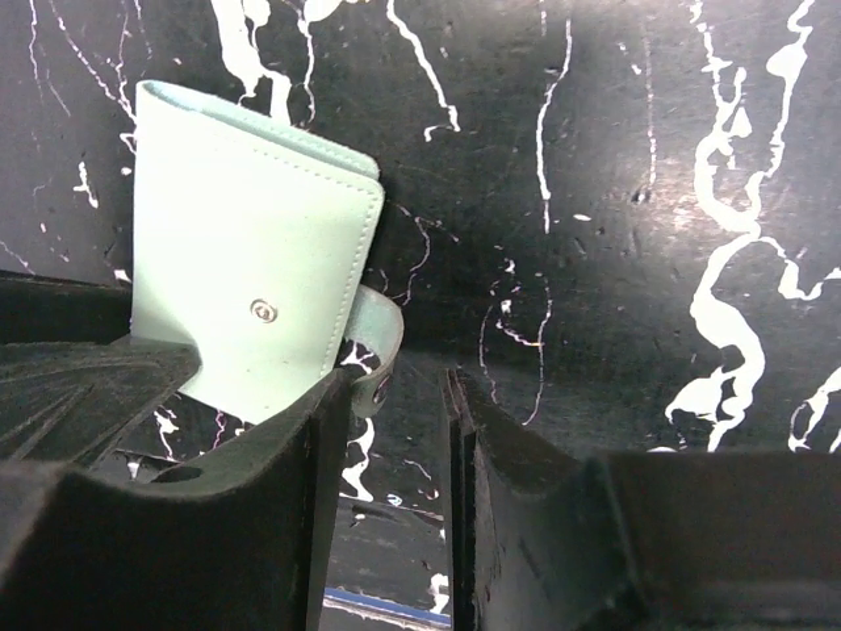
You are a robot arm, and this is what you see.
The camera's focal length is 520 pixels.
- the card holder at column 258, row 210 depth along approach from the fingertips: 0.039 m.
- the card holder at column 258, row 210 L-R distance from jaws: 0.039 m left.
